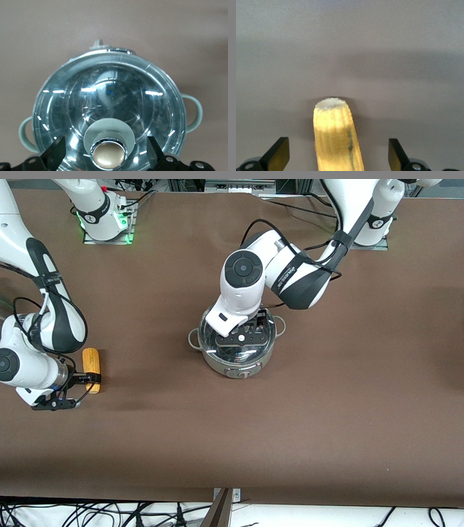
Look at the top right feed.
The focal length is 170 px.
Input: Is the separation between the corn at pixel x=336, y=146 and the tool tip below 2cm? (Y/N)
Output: Y
